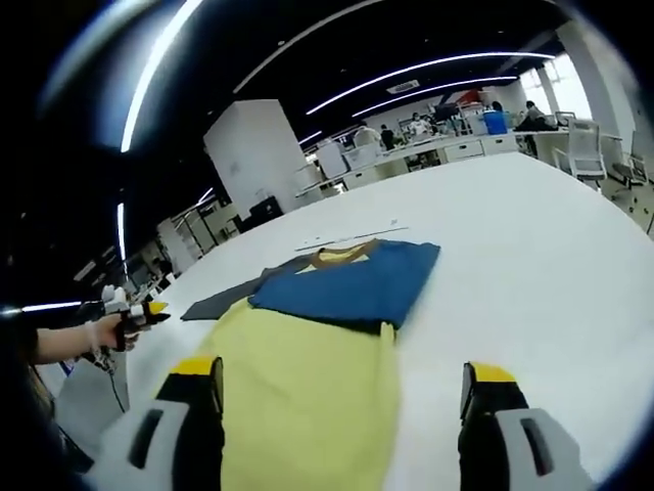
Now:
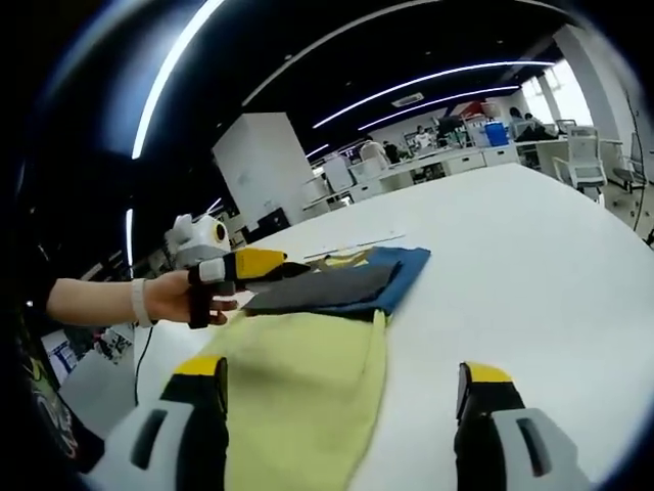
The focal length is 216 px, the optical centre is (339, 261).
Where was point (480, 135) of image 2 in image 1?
[479, 123]
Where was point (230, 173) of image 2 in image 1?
[221, 162]
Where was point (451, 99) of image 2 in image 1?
[447, 87]
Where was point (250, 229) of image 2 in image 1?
[243, 218]
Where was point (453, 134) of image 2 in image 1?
[449, 121]
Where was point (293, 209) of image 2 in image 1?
[286, 196]
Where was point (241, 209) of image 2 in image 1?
[233, 198]
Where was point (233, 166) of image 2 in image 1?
[225, 154]
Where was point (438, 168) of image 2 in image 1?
[434, 155]
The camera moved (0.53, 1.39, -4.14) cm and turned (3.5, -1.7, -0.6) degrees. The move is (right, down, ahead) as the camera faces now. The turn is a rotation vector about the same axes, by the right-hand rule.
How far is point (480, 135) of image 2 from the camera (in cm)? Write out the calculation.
Match in image 1: (479, 123)
Lens distortion: too large to triangulate
Depth ≈ 179.9 cm
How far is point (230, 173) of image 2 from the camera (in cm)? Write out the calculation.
Match in image 1: (221, 162)
Lens distortion: too large to triangulate
Depth ≈ 287.6 cm
